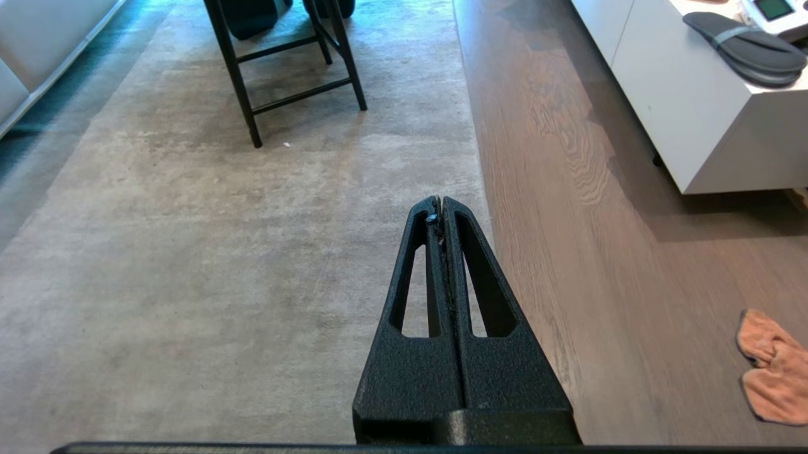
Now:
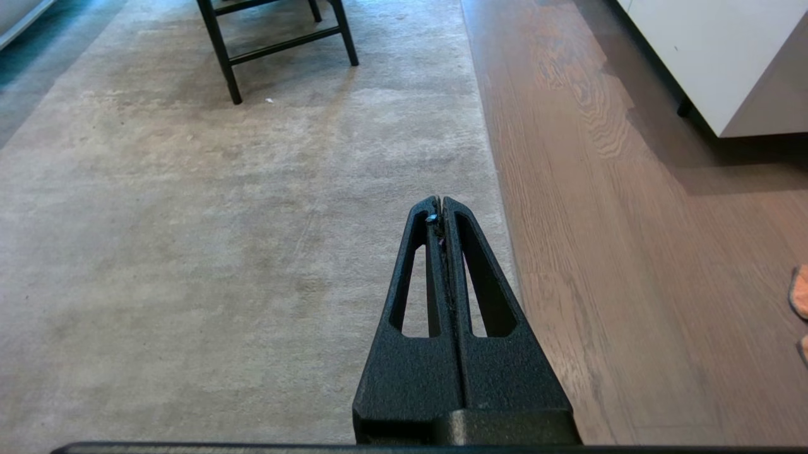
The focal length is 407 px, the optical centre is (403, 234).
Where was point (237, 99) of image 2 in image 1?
[258, 143]
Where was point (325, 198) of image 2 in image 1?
[339, 241]
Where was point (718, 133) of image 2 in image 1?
[682, 190]
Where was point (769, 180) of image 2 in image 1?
[728, 228]
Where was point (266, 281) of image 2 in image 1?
[290, 318]
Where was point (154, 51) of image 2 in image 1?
[179, 92]
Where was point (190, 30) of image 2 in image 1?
[211, 71]
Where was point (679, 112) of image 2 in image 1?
[654, 162]
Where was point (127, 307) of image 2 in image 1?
[171, 340]
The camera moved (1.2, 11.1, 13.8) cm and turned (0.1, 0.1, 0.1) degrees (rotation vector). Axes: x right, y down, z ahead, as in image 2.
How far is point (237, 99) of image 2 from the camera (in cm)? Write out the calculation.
Match in image 1: (258, 143)
Lens distortion: small
Corrected for the turn = (258, 143) rotated by (-0.1, -0.1, -0.1) degrees = (257, 144)
Disparity in y = 144 - 99 = 45 px
Pixels from centre = 144 - 234 = -90 px
Depth = (focal length * move down - pixels from centre * move ahead) / disparity = (407 * 11.1 - (-90) * 13.8) / 45 = (4517.7 - (-1242)) / 45 = 5759.7 / 45 = 128.0 cm
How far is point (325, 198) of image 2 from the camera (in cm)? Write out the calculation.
Match in image 1: (339, 241)
Lens distortion: small
Corrected for the turn = (339, 241) rotated by (-0.1, -0.1, -0.1) degrees = (338, 242)
Disparity in y = 242 - 198 = 44 px
Pixels from centre = 242 - 234 = 8 px
Depth = (focal length * move down - pixels from centre * move ahead) / disparity = (407 * 11.1 - 8 * 13.8) / 44 = (4517.7 - 110.4) / 44 = 4407.3 / 44 = 100.2 cm
